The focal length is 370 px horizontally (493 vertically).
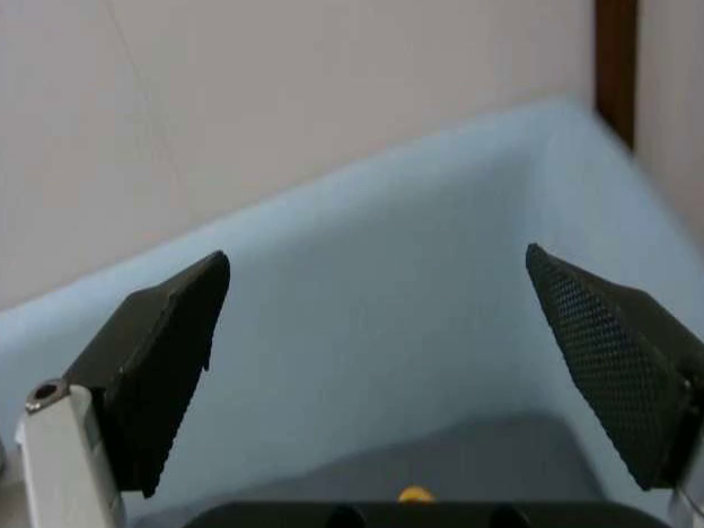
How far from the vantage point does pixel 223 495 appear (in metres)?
0.73

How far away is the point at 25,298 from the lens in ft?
2.33

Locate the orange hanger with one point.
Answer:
[413, 495]

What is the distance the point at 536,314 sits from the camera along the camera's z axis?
1.940 ft

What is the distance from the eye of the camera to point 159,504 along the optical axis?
75.8cm

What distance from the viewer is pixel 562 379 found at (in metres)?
0.59

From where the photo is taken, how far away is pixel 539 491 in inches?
20.29

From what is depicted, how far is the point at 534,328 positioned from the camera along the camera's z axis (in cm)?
59.3
